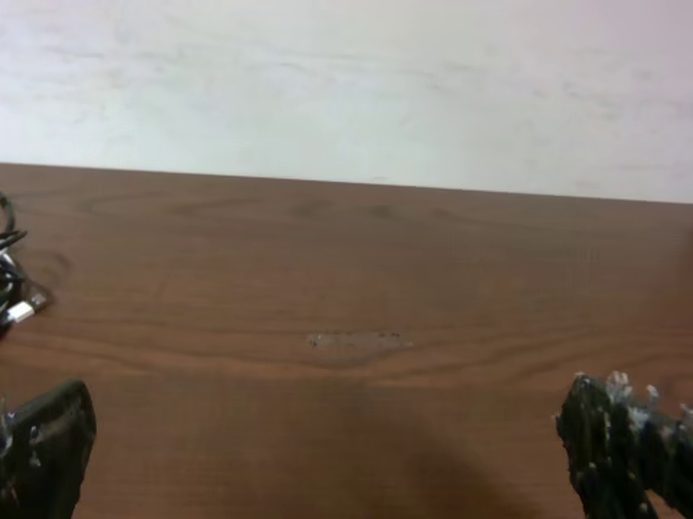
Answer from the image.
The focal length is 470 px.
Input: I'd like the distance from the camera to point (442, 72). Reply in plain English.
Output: Point (442, 72) is at a depth of 528 mm.
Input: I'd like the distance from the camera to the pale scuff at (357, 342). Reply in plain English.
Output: The pale scuff at (357, 342) is at a depth of 366 mm.
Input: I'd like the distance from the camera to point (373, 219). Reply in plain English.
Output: Point (373, 219) is at a depth of 549 mm.
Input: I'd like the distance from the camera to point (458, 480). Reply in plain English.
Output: Point (458, 480) is at a depth of 273 mm.
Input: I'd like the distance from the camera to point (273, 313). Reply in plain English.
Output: Point (273, 313) is at a depth of 386 mm.
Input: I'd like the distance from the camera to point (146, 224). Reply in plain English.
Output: Point (146, 224) is at a depth of 495 mm.
